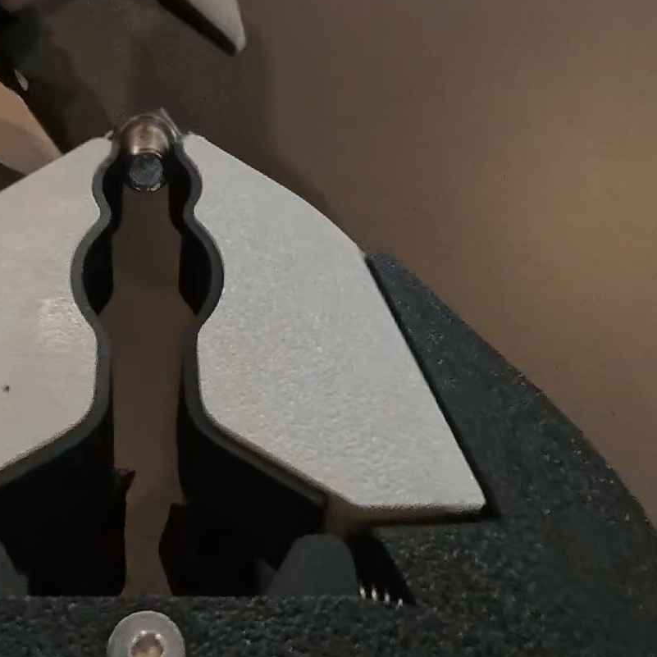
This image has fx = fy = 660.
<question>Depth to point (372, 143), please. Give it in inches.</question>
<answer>9.0 inches</answer>
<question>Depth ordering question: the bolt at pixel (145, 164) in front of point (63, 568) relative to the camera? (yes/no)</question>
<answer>yes</answer>
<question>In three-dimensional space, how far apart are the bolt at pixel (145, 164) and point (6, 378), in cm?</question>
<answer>6.4 centimetres</answer>
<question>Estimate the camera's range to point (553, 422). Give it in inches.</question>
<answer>3.2 inches</answer>
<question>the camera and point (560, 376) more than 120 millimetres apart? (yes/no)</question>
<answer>yes</answer>
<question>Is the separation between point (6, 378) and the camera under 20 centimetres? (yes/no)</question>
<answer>yes</answer>
